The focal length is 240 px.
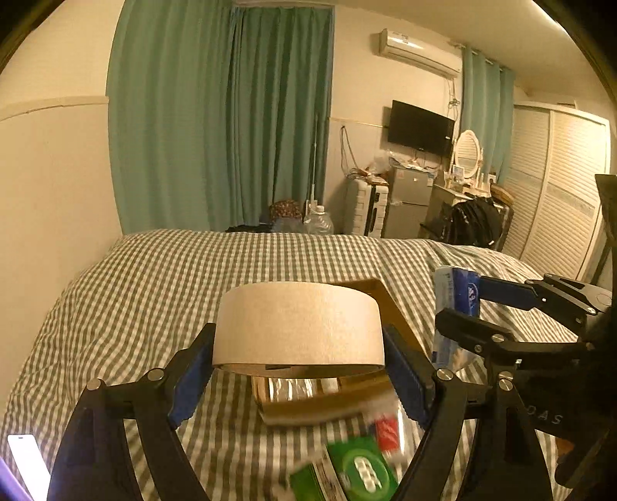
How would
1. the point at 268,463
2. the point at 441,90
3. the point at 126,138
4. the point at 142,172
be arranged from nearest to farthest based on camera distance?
the point at 268,463 → the point at 126,138 → the point at 142,172 → the point at 441,90

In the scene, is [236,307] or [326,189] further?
[326,189]

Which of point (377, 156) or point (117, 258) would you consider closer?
point (117, 258)

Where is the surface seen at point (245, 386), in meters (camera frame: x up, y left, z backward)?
(-0.188, 0.082, -0.322)

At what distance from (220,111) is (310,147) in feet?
2.955

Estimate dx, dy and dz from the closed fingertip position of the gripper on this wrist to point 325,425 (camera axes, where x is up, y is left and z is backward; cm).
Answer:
(-19.3, -3.8, -14.6)

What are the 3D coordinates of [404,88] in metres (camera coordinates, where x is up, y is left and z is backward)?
(1.678, -1.010, -1.650)

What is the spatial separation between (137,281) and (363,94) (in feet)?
7.448

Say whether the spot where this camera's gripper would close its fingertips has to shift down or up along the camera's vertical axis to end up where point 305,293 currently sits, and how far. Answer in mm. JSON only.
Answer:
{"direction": "up", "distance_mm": 24}

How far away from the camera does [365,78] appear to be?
64.68 inches

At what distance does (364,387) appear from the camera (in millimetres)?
230

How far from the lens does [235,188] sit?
2.146m

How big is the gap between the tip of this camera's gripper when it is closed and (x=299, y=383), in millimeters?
245

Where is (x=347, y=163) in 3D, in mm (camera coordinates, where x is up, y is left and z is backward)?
(940, -458, -2072)

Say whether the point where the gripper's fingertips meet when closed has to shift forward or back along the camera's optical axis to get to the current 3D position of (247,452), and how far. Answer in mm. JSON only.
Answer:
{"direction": "forward", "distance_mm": 101}

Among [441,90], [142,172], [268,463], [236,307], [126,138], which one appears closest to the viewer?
[236,307]

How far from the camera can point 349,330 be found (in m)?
0.083

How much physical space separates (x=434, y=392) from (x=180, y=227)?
1365 millimetres

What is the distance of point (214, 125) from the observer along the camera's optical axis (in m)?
1.526

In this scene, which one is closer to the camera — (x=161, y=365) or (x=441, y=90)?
(x=161, y=365)

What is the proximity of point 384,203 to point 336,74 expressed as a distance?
1305 millimetres

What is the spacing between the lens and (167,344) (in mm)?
367

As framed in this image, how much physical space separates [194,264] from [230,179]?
70.29 inches

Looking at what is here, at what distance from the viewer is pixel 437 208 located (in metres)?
2.004

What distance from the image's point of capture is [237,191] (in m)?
2.169

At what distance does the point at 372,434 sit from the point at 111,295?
0.539 metres

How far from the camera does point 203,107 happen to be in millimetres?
1250
